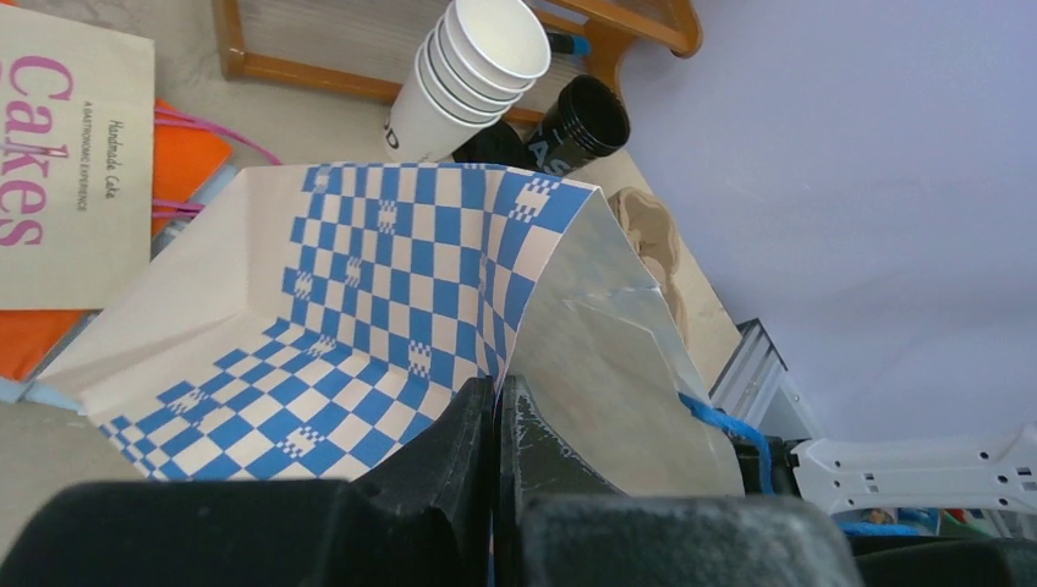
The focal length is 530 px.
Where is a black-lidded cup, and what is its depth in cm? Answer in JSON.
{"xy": [581, 133], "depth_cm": 54.3}
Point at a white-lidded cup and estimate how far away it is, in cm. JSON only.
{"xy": [422, 135], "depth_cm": 47.0}
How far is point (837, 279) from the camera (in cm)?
71.9
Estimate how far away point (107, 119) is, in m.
0.356
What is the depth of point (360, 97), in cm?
51.6
